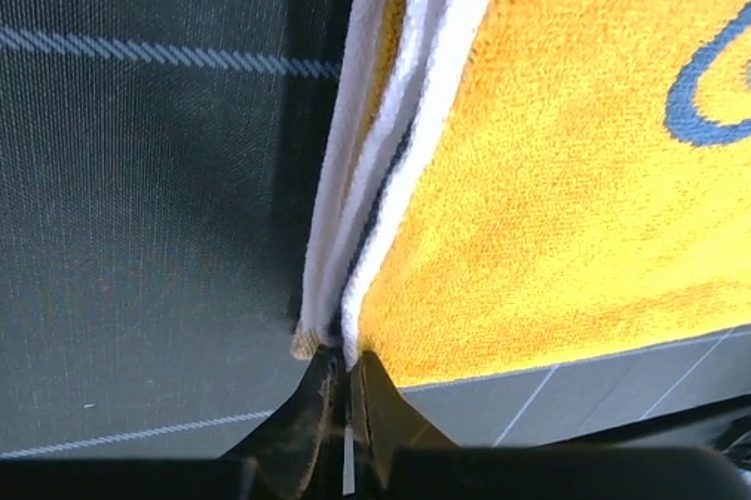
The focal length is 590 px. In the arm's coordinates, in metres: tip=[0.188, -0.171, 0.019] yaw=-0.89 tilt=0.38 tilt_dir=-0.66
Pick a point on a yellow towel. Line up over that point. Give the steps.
Yellow towel: at (624, 192)
Spot straight below the gripper: (335, 334)
Offset right in the image ≈ 0.077 m
Offset up in the image ≈ 0.030 m
Image right, in the arm's axes = (cos(yaw), sin(yaw)) = (cos(-0.89), sin(-0.89)) = (0.629, -0.777)
Image up, in the arm's axes = (-sin(yaw), cos(yaw)) = (0.777, 0.629)
Move = offset right × image right + offset up × image up = 0.077 × (0.629, -0.777) + 0.030 × (0.777, 0.629) = (0.072, -0.041) m
Goal = tip + move = (0.188, -0.171) + (0.072, -0.041) = (0.260, -0.212) m
Length of the move = √(0.072² + (-0.041)²) = 0.083 m
Lined up to begin with (within 0.02 m)? 0.083 ≥ 0.02, so no
